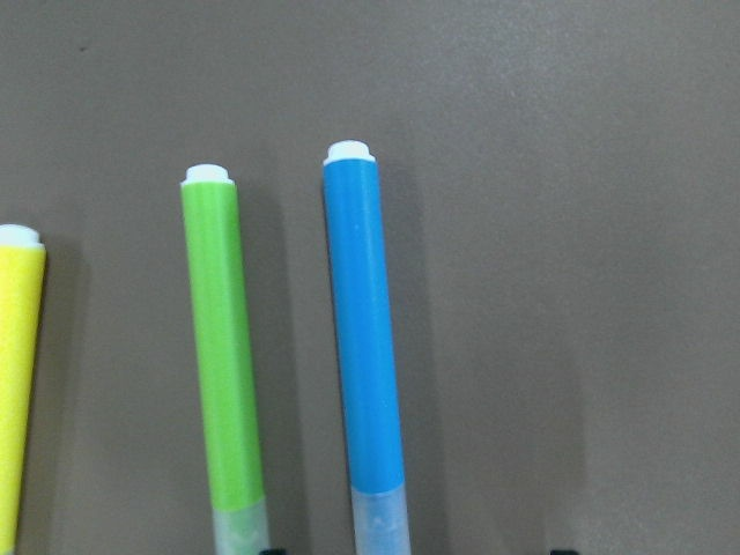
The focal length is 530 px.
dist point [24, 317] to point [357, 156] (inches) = 4
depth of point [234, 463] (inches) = 6
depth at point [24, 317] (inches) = 6
